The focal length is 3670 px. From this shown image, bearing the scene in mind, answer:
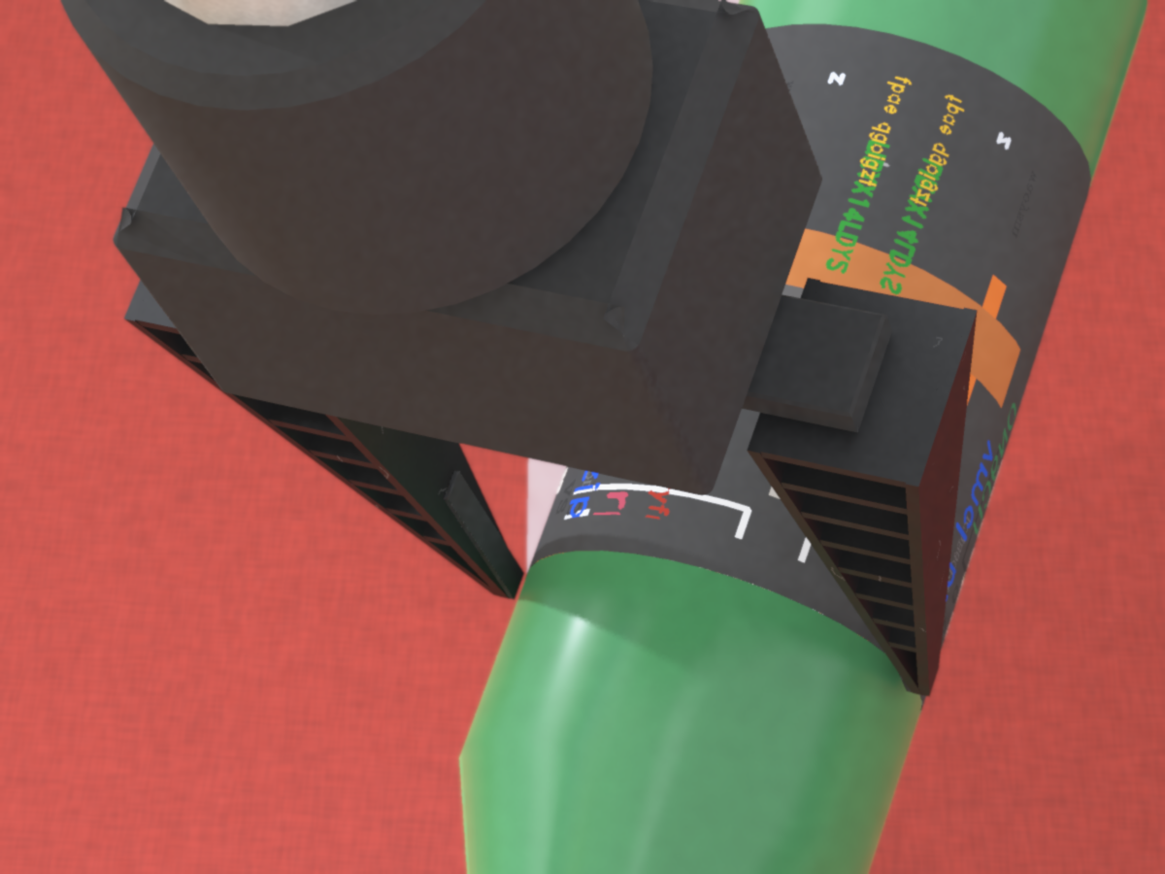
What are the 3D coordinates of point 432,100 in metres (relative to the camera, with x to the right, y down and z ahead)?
(-0.018, -0.041, 0.446)

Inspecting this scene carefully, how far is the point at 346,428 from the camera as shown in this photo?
595 mm

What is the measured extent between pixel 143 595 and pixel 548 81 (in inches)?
56.30

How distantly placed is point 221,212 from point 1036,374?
5.071ft

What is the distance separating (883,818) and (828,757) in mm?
26

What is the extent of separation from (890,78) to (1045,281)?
0.05 m

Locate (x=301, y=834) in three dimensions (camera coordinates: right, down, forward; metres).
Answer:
(-0.135, 0.191, 1.762)

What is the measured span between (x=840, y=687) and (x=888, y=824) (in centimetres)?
115.2

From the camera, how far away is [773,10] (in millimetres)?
689

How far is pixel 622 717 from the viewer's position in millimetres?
626

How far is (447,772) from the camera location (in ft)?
5.87

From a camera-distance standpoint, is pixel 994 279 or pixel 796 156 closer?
pixel 796 156

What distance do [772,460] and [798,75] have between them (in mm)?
151

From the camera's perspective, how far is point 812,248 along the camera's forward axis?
2.155 ft

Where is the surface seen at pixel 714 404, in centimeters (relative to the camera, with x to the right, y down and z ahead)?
(1.9, -0.5, 51.6)

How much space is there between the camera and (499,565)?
26.14 inches

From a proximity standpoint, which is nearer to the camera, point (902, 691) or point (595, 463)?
point (595, 463)

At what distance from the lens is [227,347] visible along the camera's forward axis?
1.747 ft

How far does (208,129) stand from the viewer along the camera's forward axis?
0.45 m

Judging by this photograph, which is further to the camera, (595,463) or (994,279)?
(994,279)

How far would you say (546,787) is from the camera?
2.063ft
